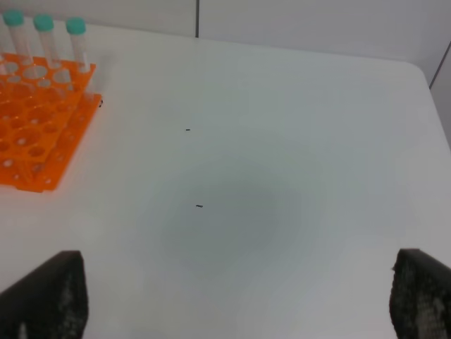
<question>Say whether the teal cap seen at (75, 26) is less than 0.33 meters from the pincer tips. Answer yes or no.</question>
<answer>No</answer>
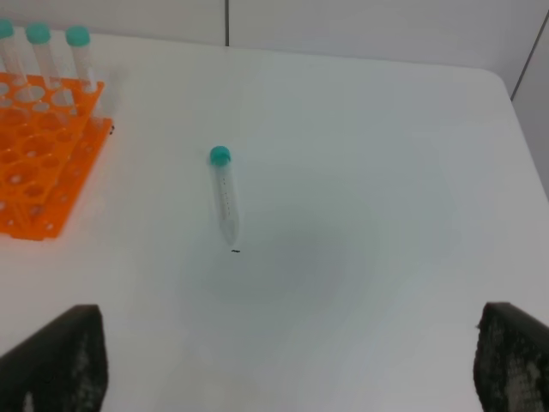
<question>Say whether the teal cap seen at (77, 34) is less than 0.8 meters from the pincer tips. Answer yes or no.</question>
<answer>Yes</answer>
